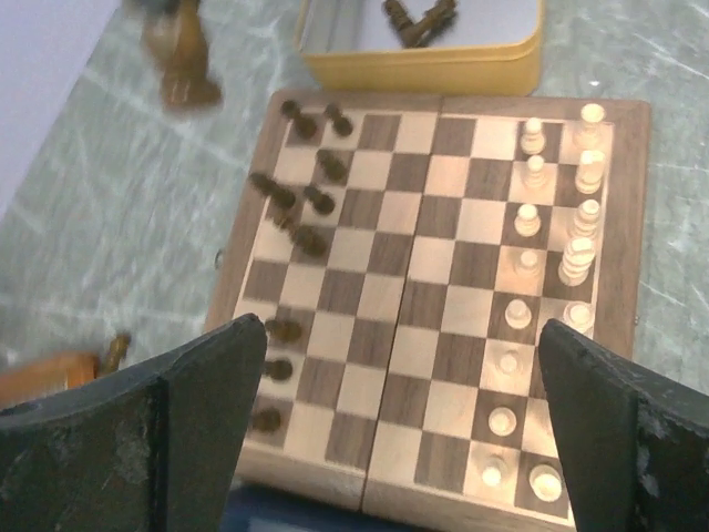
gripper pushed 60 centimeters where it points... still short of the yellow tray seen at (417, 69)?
no

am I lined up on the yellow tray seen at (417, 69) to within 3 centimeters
no

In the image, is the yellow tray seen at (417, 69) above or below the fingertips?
above

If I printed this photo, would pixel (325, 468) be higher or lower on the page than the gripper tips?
lower

